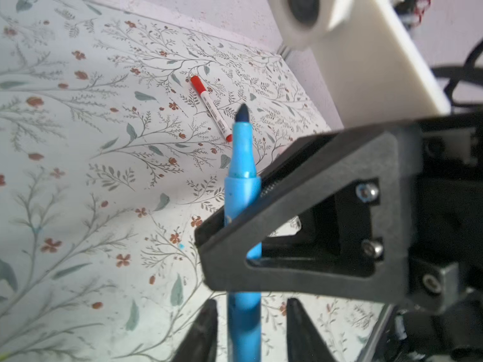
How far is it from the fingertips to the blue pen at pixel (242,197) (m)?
0.049 meters
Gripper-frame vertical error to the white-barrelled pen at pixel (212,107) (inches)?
up by 1.4 inches
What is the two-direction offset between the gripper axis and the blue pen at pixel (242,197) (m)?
left by 0.004 meters and up by 0.048 meters
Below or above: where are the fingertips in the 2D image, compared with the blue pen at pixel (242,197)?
below
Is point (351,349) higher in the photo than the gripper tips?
no
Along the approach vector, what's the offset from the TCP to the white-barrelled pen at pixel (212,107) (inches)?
14.3 inches
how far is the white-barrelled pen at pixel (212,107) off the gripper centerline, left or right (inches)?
left by 3.0 inches
